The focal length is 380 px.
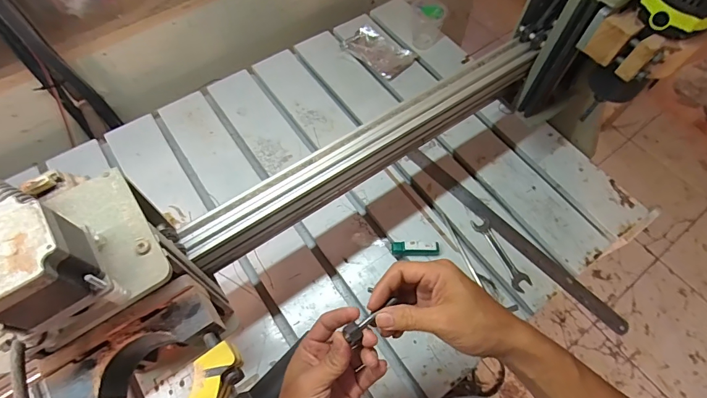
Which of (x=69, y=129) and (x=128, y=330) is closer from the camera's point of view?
(x=128, y=330)

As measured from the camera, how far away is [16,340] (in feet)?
0.751

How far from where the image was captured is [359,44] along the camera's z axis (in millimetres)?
810

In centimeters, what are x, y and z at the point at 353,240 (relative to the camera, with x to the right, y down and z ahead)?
(0.1, 6.8, 62.5)

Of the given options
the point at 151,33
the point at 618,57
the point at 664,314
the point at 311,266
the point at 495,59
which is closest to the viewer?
the point at 618,57

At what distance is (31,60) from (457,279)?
79.0 cm

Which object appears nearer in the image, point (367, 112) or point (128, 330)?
point (128, 330)

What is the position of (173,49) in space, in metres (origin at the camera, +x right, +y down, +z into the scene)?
(-0.412, -0.343, 0.879)

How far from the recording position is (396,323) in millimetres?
362

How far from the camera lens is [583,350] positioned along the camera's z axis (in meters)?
1.304

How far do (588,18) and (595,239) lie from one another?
0.361 m

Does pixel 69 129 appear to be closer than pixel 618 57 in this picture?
No

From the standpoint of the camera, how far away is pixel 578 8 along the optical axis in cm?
45.7

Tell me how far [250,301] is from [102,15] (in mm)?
774

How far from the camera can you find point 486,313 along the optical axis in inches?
13.62

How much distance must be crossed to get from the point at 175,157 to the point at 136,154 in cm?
6.4

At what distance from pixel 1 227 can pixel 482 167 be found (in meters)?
0.649

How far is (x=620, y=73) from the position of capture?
0.453 meters

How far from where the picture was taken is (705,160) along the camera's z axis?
167.7 centimetres

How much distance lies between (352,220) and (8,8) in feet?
2.031

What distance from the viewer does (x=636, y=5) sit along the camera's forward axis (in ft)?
1.404

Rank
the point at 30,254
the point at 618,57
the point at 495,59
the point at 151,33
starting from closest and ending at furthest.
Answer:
the point at 30,254 < the point at 618,57 < the point at 495,59 < the point at 151,33

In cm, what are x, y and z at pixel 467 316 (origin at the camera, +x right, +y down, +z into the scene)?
(10.2, 10.5, 34.3)
